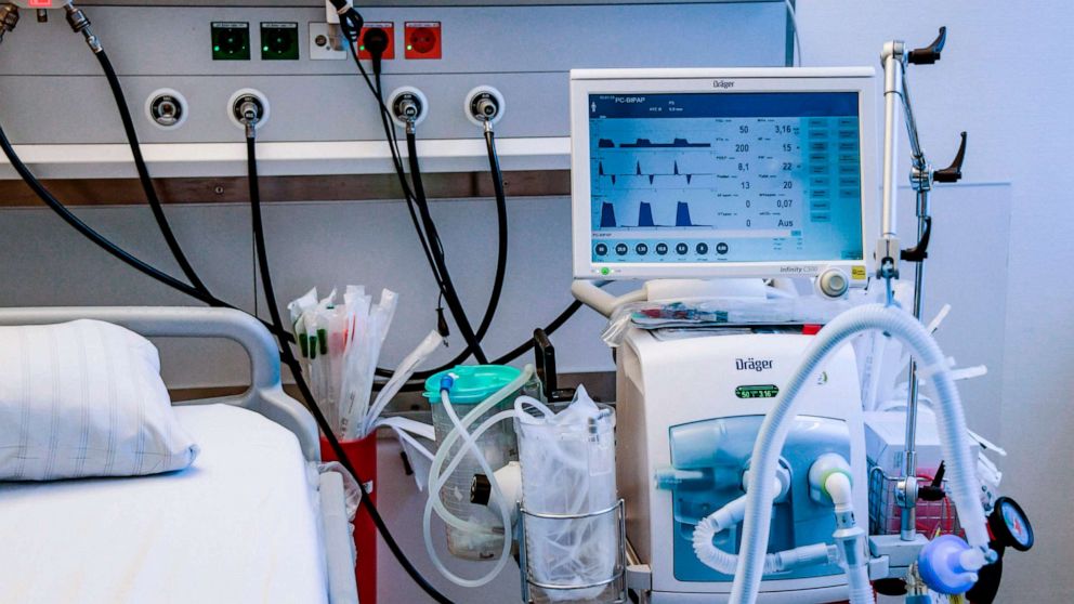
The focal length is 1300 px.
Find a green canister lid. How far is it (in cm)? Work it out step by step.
Position in the image: (471, 382)
Edge pixels: (426, 392), (521, 372)
Apparent size = √((521 - 426)² + (392 - 372)²) = 97 px
True size ≈ 13.4 cm
Distance from the camera = focal length × true size / apparent size = 1300 × 13.4 / 97 = 179.6 cm
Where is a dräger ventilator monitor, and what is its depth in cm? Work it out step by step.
Position in the image: (722, 173)
Edge pixels: (573, 175), (874, 171)
Apparent size = √((874 - 573)² + (175 - 171)²) = 301 px
True size ≈ 40.3 cm
Distance from the camera = focal length × true size / apparent size = 1300 × 40.3 / 301 = 174.1 cm
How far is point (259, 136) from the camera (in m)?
2.032
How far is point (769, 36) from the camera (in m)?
2.114
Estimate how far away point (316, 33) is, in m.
2.027
